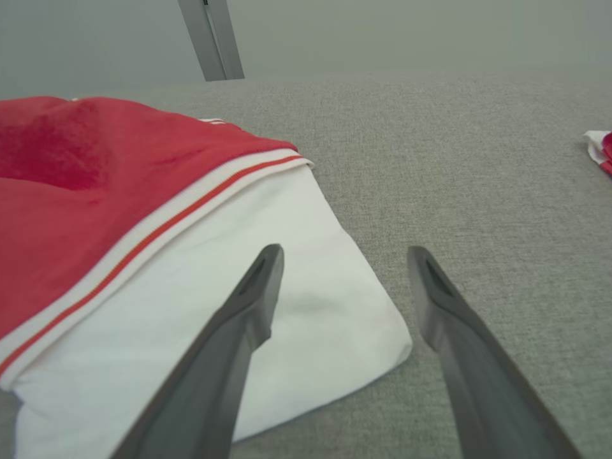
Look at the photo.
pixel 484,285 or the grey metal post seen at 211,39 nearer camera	Pixel 484,285.
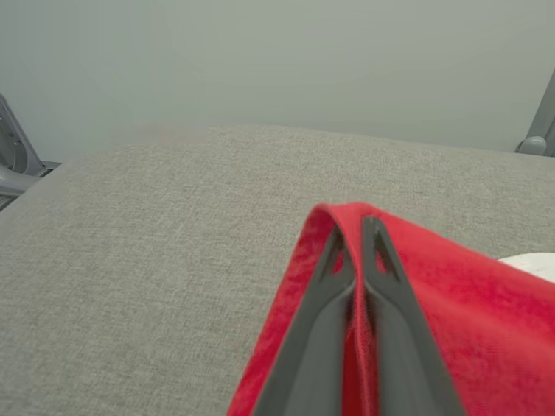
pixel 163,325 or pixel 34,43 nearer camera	Pixel 163,325.
